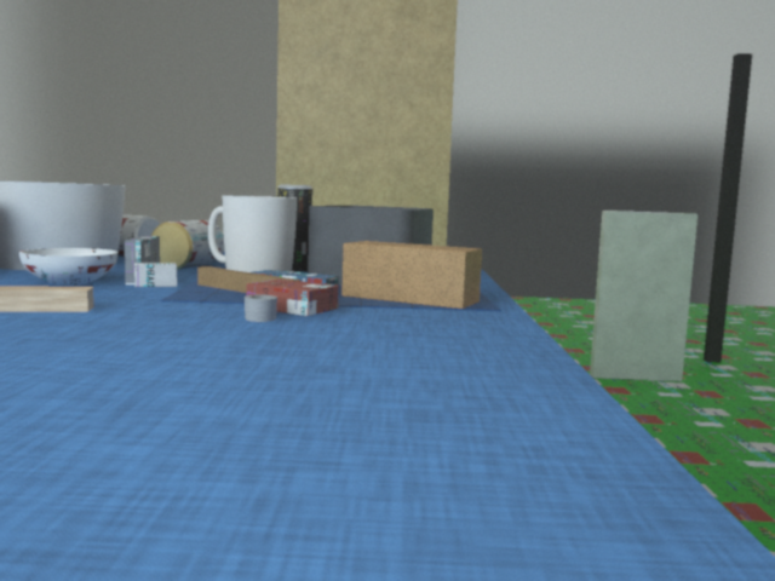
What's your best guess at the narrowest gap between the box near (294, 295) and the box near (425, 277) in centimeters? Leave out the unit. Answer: 8.6
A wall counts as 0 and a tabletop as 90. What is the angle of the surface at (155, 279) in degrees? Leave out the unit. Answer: 0
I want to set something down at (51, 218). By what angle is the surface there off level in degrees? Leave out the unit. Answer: 83
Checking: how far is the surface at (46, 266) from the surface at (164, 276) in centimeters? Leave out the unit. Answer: 13.6
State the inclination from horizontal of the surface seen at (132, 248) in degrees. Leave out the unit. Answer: 90
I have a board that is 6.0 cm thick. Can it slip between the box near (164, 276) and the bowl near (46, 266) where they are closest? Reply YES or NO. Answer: NO
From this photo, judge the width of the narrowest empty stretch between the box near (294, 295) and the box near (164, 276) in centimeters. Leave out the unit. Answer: 18.0
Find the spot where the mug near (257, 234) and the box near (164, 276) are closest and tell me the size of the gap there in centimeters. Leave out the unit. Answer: 6.8
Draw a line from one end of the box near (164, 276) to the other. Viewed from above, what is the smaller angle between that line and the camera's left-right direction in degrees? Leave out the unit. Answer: 21
